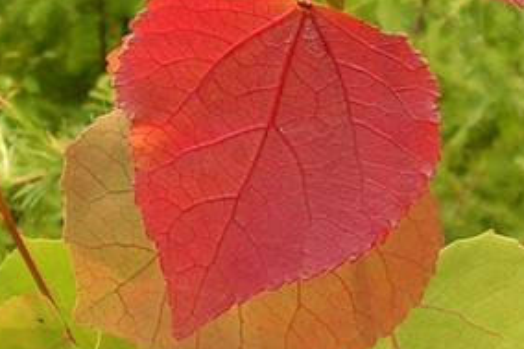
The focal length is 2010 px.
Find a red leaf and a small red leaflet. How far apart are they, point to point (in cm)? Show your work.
Red leaf: pixel (248, 324), depth ≈ 30.4 cm
Small red leaflet: pixel (266, 139), depth ≈ 27.9 cm
Gap across the image ≈ 2.8 cm
Depth gap = 30.4 - 27.9 = 2.5 cm
Straight-line distance = √(gap across the image² + depth gap²) = √(2.8² + 2.5²) = 3.8 cm
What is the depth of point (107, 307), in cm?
31.5
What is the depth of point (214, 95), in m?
0.280
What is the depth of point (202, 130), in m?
0.279
